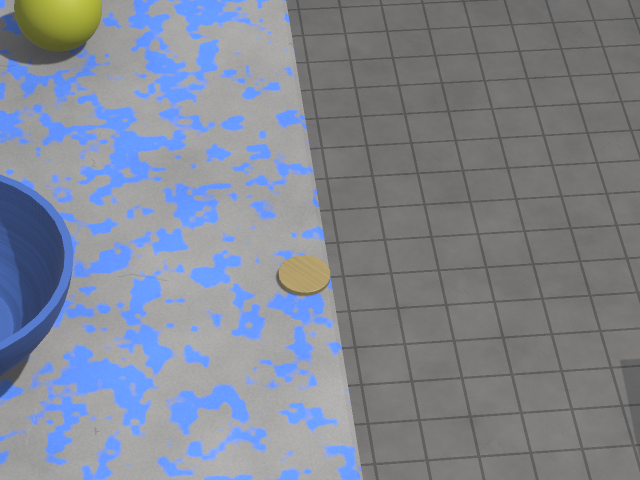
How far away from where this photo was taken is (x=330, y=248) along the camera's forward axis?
190.1 centimetres

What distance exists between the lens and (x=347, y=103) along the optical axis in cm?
205.6

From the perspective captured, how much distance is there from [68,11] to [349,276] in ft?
3.634

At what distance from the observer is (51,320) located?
2.148 ft

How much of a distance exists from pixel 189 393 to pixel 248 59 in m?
0.182

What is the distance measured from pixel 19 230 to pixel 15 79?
113mm

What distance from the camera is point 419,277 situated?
6.154ft

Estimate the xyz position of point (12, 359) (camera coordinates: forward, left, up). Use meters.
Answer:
(0.648, 0.101, -0.039)

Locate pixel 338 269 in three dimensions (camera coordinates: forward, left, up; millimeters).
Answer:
(1881, -18, -28)

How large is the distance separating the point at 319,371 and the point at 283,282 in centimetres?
4.3

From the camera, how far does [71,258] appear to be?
0.667 metres

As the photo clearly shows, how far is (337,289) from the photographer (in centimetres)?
186.2

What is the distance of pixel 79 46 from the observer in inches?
31.83

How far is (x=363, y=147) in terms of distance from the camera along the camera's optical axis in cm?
200.7

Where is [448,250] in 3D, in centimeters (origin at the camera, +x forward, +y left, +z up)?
(190.3, -12.4, -1.0)

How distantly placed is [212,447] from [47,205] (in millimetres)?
104

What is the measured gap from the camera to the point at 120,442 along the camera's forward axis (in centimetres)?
65.9

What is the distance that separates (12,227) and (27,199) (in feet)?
0.049
